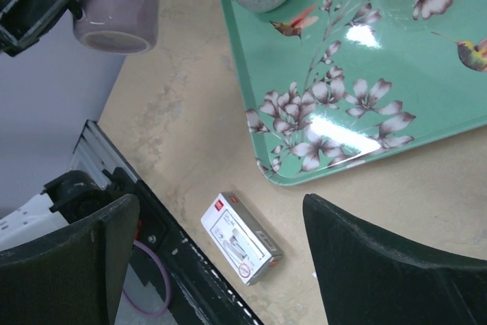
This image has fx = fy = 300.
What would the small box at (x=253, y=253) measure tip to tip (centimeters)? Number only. 11.1
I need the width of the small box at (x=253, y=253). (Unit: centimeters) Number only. 6.1
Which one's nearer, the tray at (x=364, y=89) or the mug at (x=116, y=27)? mug
